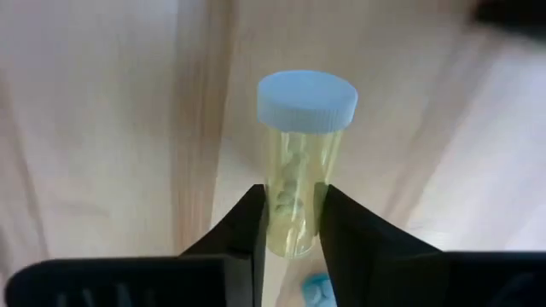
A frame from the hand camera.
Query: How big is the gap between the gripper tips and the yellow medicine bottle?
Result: 0.024 m.
